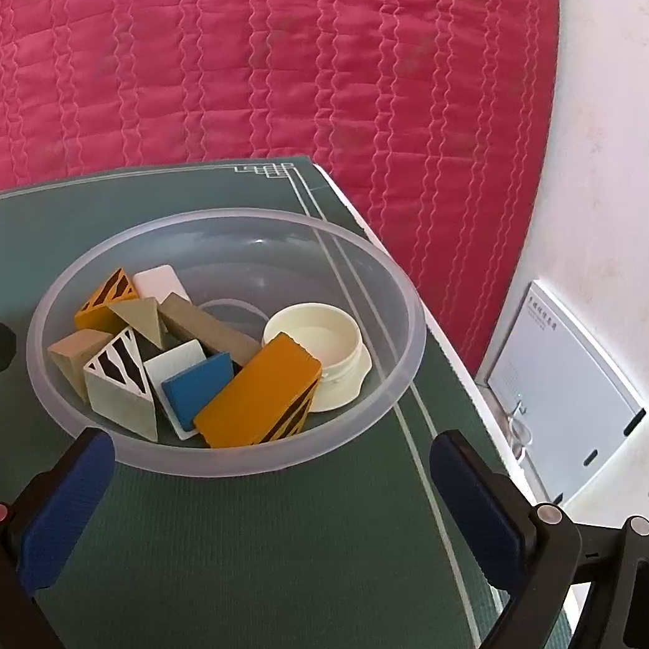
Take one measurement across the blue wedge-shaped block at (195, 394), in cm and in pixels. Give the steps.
Physical size ≈ 3.1 cm
Endpoints: (171, 407), (232, 377)
Apparent size = √((232 − 171)² + (407 − 377)²) = 68 px
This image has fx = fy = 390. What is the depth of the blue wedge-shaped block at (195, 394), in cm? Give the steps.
Depth = focal length × physical size ÷ apparent size = 390 × 3.1 ÷ 68 = 17.8 cm
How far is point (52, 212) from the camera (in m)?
0.406
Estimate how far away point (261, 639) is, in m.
0.104
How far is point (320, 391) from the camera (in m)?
0.179
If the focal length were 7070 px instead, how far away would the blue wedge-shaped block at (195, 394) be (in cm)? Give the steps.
Depth = focal length × physical size ÷ apparent size = 7070 × 3.1 ÷ 68 = 322.3 cm
